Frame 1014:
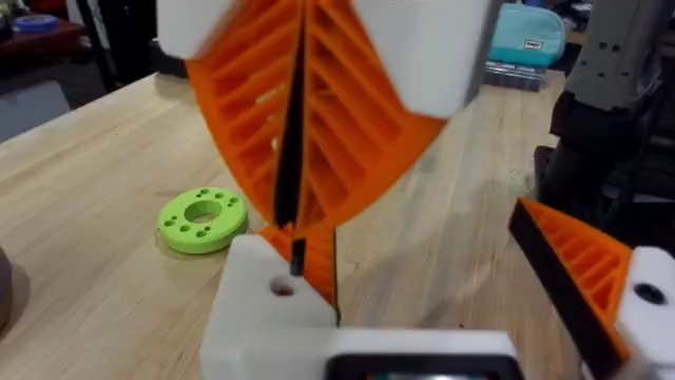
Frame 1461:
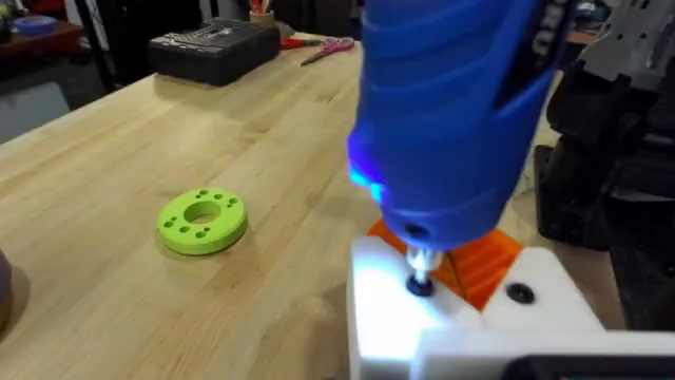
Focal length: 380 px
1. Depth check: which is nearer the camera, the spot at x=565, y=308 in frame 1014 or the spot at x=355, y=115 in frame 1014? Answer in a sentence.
The spot at x=355, y=115 in frame 1014 is closer to the camera.
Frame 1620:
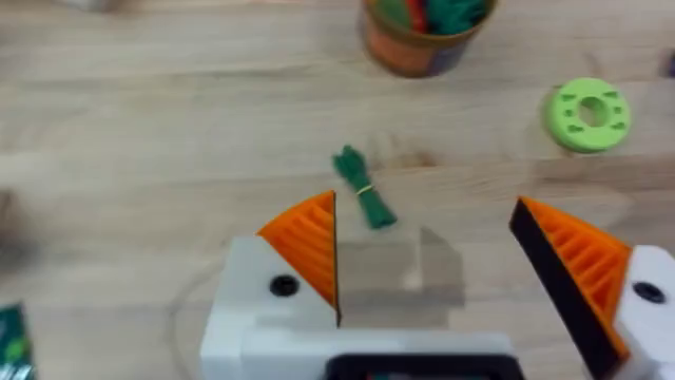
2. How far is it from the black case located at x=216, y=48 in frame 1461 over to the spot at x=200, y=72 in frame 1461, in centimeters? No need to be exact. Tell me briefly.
About 5 centimetres.
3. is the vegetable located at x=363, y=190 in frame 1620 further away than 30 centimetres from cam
yep
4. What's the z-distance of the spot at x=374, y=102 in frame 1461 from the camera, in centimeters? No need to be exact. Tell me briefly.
Estimated at 11 centimetres.
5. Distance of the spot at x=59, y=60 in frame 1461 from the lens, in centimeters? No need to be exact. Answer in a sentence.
It's about 314 centimetres away.
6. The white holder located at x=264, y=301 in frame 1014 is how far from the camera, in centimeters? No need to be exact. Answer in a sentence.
The camera is 11 centimetres from the white holder located at x=264, y=301 in frame 1014.
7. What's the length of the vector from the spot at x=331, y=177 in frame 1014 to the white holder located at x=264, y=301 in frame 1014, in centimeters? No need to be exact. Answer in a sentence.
It's about 5 centimetres.
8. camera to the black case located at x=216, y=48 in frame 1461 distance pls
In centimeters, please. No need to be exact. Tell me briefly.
About 70 centimetres from the camera.
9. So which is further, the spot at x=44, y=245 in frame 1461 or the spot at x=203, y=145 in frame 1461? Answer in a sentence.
The spot at x=203, y=145 in frame 1461 is more distant.
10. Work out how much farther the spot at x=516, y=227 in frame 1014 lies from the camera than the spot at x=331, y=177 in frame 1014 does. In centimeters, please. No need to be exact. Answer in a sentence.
My estimate is 6 centimetres.
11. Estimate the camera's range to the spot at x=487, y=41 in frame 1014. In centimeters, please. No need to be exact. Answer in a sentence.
It's 9 centimetres away.
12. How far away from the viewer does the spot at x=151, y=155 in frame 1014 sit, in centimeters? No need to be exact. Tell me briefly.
Estimated at 52 centimetres.
